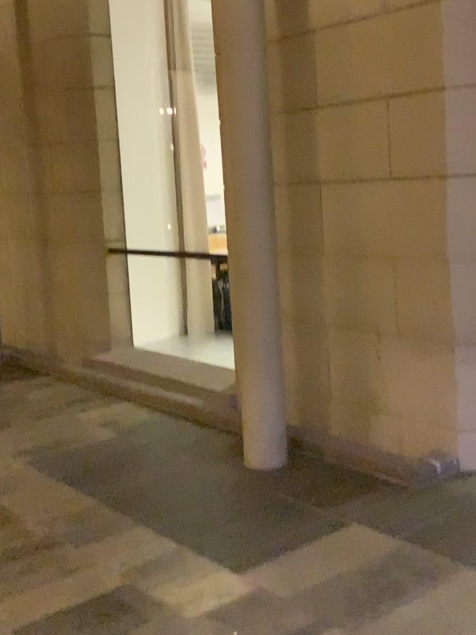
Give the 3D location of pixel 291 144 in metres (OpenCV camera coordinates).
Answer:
(0.29, -0.93, 4.59)

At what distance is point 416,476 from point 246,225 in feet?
4.60

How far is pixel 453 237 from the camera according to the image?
3.84 meters

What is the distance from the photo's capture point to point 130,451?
15.0 ft

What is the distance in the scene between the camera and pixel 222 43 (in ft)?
13.0

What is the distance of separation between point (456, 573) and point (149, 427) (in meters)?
2.32

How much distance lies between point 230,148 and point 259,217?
1.16 feet

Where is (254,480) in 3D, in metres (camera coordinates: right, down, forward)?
(0.08, 0.75, 4.07)

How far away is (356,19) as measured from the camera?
408 centimetres

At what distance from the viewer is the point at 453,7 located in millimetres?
3678

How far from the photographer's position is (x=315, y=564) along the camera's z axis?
3184 millimetres

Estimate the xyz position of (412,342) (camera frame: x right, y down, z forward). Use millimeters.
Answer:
(838, 120, 4133)

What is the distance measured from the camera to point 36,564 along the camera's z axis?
3.33 metres

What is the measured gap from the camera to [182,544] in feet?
11.2

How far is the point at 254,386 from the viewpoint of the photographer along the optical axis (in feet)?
13.7
